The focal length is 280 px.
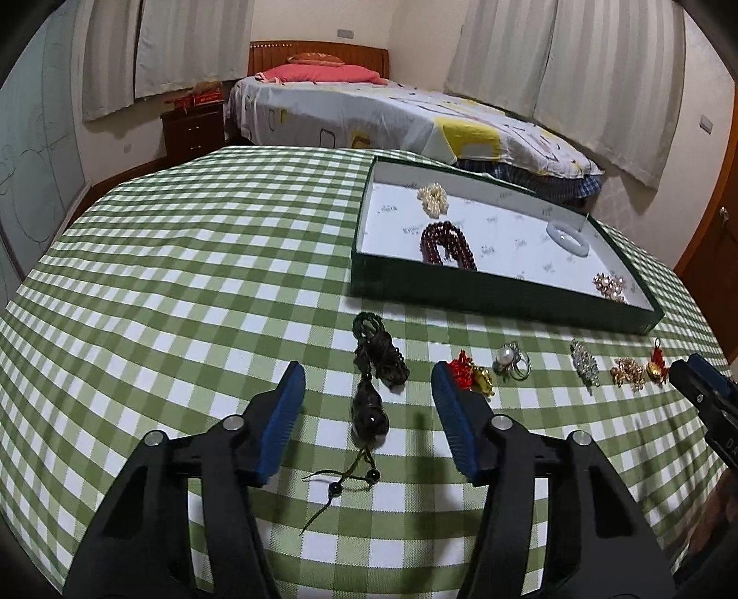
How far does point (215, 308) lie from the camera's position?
0.170 m

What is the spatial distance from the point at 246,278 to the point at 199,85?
213.7 cm

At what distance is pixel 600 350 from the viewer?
18.1cm

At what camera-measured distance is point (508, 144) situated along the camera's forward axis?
59.4 cm

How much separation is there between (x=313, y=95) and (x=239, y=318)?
3.052 ft

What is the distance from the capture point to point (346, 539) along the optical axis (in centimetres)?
8.9

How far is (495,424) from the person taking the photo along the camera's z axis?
0.071 metres

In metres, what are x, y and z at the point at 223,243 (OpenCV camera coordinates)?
(-0.126, -0.046, 0.221)

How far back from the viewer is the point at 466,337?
0.179m

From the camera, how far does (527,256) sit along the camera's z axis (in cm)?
26.0

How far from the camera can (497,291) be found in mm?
178

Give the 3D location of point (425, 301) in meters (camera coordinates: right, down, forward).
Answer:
(0.038, 0.003, 0.192)

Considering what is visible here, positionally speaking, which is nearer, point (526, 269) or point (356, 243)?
point (356, 243)

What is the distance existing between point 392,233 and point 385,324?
0.105 metres

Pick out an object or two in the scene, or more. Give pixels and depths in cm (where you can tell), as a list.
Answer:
- dark pendant necklace (370, 416)
- dark red bead bracelet (446, 244)
- green-and-white checked cloth (185, 277): 18.7 cm
- dark green tray (485, 290): 17.9 cm
- pearl ring (512, 362)
- dark nightstand (194, 129): 142.1 cm

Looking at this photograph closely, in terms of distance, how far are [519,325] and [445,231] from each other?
0.348ft

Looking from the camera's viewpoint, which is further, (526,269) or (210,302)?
(526,269)

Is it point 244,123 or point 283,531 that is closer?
point 283,531
